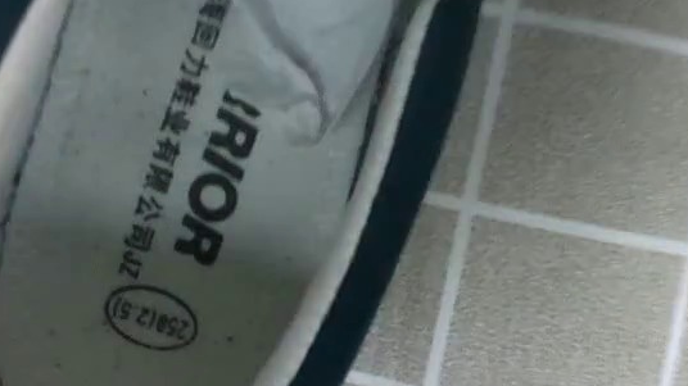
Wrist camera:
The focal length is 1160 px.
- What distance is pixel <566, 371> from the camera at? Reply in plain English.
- The camera is separated from pixel <566, 371> by 23.1 centimeters.
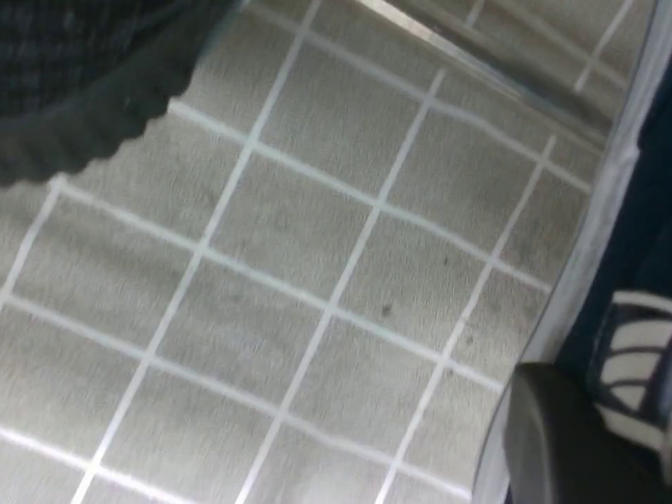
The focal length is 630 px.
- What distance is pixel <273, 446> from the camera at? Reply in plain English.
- The camera is separated from pixel <273, 446> by 19.5 centimeters.
